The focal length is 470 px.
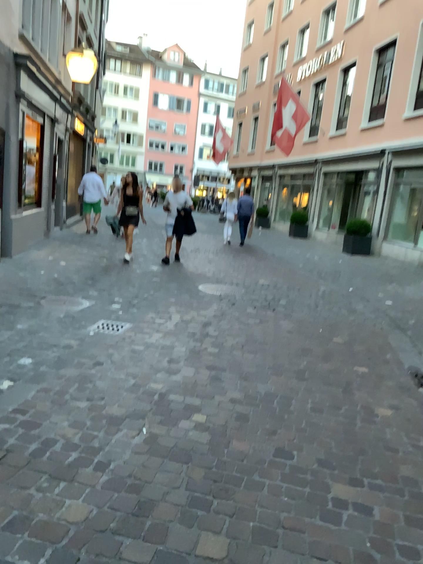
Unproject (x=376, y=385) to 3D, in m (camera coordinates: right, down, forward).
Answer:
(1.22, 0.81, 3.46)

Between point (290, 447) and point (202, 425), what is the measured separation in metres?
0.49

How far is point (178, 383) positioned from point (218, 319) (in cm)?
171

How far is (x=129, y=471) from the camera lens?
209 centimetres

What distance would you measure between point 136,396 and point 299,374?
129 centimetres

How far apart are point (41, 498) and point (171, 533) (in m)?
0.54

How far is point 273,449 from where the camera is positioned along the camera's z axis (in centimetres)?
240

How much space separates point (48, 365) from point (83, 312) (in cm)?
142

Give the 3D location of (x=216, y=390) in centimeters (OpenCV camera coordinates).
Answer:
(3, 75, 307)

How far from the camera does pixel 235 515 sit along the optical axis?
1.88 m

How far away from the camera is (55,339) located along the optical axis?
3.73m

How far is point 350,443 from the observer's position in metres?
2.57

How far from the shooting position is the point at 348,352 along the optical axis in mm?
4129

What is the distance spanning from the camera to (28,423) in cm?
242

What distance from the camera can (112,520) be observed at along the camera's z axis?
1.78 meters

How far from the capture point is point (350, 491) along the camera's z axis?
2119 mm

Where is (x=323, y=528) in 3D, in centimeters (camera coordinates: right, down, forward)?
(45, 100, 185)
